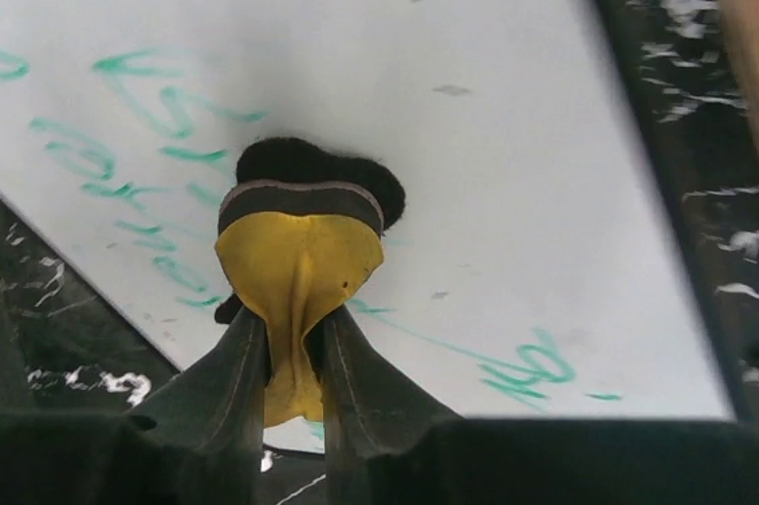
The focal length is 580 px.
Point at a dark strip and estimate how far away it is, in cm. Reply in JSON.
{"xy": [338, 198], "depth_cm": 12.3}
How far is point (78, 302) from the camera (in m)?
0.270
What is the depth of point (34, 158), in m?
0.186
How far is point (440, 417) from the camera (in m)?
0.077
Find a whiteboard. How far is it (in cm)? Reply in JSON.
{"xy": [98, 43], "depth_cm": 14.3}
